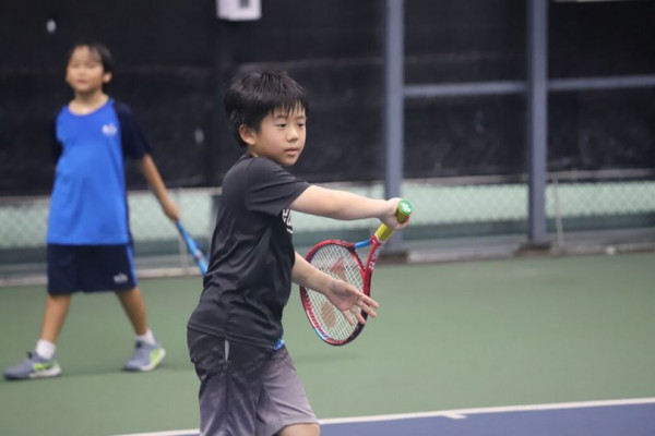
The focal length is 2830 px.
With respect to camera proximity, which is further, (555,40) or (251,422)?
(555,40)

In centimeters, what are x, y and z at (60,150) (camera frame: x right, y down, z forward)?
(-114, -29, 1210)

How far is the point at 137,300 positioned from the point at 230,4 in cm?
532

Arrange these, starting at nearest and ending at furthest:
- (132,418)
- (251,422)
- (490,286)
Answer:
(251,422) → (132,418) → (490,286)

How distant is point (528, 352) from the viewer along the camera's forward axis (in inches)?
503

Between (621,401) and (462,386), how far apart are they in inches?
35.4

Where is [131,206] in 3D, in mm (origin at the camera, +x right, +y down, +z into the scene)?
(-1214, -71, 17547)

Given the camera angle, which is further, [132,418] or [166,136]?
[166,136]

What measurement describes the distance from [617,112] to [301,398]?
1163 cm

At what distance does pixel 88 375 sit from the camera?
482 inches

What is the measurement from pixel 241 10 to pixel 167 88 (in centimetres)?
67

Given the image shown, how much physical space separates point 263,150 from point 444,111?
11132mm

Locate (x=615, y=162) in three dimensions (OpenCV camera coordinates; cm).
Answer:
(191, -37, 1880)

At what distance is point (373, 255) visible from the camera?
7578 mm

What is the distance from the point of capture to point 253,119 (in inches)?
283

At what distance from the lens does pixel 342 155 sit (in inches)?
707

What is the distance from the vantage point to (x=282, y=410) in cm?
732

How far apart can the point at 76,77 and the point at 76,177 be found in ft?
1.37

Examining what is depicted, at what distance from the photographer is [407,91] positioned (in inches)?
709

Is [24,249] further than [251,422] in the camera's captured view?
Yes

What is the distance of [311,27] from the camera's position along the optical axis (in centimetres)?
1770

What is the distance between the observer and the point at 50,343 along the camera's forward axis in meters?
11.9

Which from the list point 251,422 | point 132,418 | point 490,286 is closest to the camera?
point 251,422
